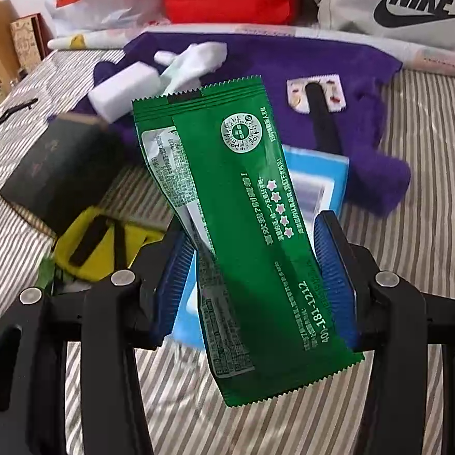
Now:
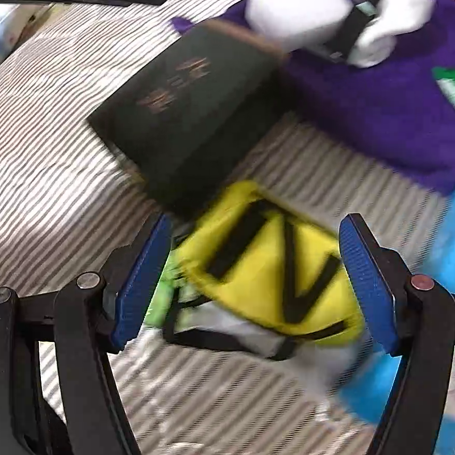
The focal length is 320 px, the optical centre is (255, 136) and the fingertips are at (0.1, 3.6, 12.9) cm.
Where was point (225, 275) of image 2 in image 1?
[83, 263]
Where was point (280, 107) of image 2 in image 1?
[115, 158]
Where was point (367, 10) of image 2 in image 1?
[169, 72]
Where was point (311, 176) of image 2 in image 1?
[143, 198]
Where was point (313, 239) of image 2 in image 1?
[132, 233]
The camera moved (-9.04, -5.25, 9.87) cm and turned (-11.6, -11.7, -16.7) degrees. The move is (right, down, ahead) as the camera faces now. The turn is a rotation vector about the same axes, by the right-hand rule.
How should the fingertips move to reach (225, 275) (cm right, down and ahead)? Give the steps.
Same point in image 1: (83, 263)
Lens distortion: large, but it mostly cancels out here
With the camera's turn undone = (83, 263) rotated by (11.6, 11.7, 16.7) degrees = (148, 148)
Shift in y = 148 - 275 = -127 px
Pixels from centre = 148 - 136 = 12 px
Depth = (focal length × move down - pixels from centre × move ahead) / shift = (320 × (-5.25) - 12 × 9.87) / (-127) = (-1680 - 118.44) / (-127) = -1798.44 / (-127) = 14.2 cm
Right of the camera ≈ -1.4 cm
Down from the camera ≈ 6.7 cm
Offset = (right, down, depth) - fingertips = (-1.4, 6.7, 14.2) - (0.1, 3.6, 12.9) = (-1.5, 3.1, 1.3) cm
Between the fingers? no
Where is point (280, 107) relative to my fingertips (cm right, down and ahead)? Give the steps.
Same point in image 1: (115, 158)
Lens distortion: too large to triangulate
Depth ≈ 22.5 cm
Right of the camera = (x - centre x) × depth / focal length = (280 - 255) × 22.5 / 320 = 1.8 cm
Down from the camera = (y - centre y) × depth / focal length = (107 - 136) × 22.5 / 320 = -2.0 cm
Offset = (right, down, depth) - fingertips = (1.8, -2.0, 22.5) - (0.1, 3.6, 12.9) = (1.7, -5.6, 9.6) cm
Between the fingers? no
